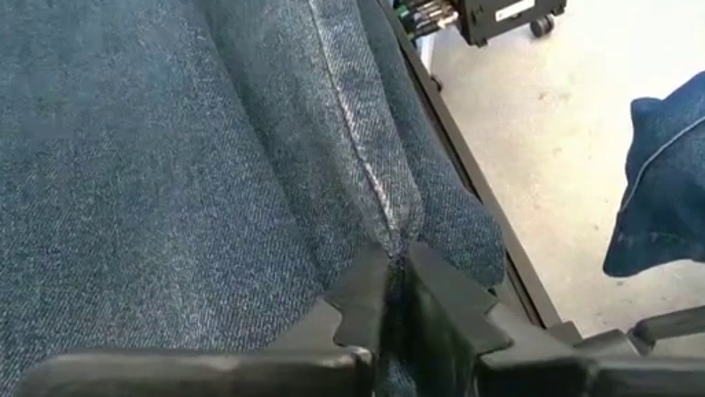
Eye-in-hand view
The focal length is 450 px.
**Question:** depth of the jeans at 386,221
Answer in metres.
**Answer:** 0.105 m.

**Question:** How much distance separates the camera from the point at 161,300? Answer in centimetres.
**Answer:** 11.6 cm.

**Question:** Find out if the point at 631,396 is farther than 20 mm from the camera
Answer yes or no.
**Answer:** Yes.

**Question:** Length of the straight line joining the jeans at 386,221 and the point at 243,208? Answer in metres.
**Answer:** 0.043 m.

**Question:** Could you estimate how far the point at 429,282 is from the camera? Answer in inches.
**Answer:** 3.4 in.

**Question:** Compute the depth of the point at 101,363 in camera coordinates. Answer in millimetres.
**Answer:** 35 mm.

